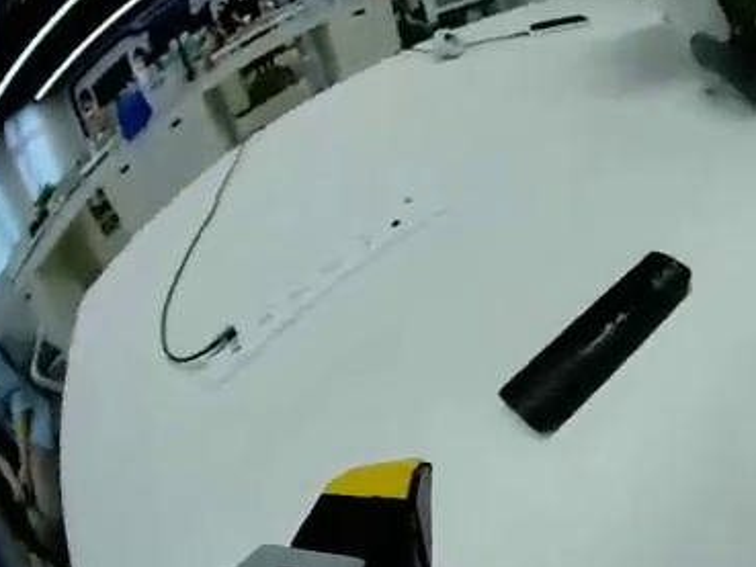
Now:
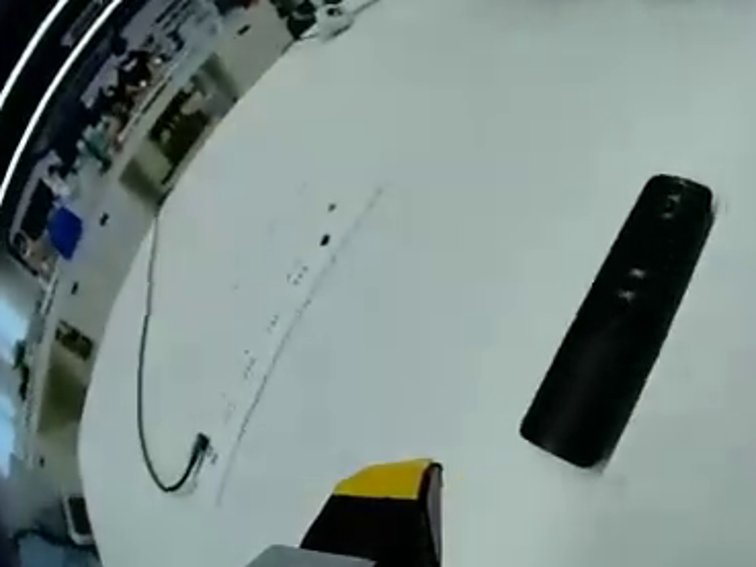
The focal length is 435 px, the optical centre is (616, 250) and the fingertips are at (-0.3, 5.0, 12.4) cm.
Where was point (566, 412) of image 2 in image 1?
[538, 389]
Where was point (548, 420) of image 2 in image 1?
[523, 392]
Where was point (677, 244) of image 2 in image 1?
[654, 303]
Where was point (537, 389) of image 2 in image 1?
[521, 370]
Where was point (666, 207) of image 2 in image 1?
[655, 276]
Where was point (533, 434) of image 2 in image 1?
[510, 397]
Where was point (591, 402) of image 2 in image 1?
[558, 387]
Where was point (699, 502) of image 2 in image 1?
[614, 482]
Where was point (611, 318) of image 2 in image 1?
[590, 337]
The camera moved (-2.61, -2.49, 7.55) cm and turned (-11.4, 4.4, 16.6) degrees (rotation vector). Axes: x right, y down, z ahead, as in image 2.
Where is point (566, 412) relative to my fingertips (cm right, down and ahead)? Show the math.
Match in image 1: (538, 389)
Lens distortion: small
With the camera's turn undone = (538, 389) rotated by (11.4, -4.4, -16.6) degrees = (537, 321)
Shift in y = 321 - 412 = -91 px
Pixels from centre = 321 - 250 = 71 px
Depth = (focal length * move down - pixels from centre * move ahead) / shift = (435 * (-2.49) - 71 * 7.55) / (-91) = (-1083.15 - 536.05) / (-91) = -1619.2 / (-91) = 17.8 cm
Right of the camera: about -2.2 cm
Down from the camera: about 7.0 cm
Offset = (right, down, depth) - fingertips = (-2.2, 7.0, 17.8) - (-0.3, 5.0, 12.4) = (-1.9, 2.0, 5.4) cm
Between the fingers? no
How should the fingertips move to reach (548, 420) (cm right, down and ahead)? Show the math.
Match in image 1: (523, 392)
Lens distortion: small
With the camera's turn undone = (523, 392) rotated by (11.4, -4.4, -16.6) degrees = (524, 328)
Shift in y = 328 - 420 = -92 px
Pixels from centre = 328 - 250 = 78 px
Depth = (focal length * move down - pixels from centre * move ahead) / shift = (435 * (-2.49) - 78 * 7.55) / (-92) = (-1083.15 - 588.9) / (-92) = -1672.05 / (-92) = 18.2 cm
Right of the camera: about -3.1 cm
Down from the camera: about 7.6 cm
Offset = (right, down, depth) - fingertips = (-3.1, 7.6, 18.2) - (-0.3, 5.0, 12.4) = (-2.8, 2.6, 5.8) cm
Between the fingers? no
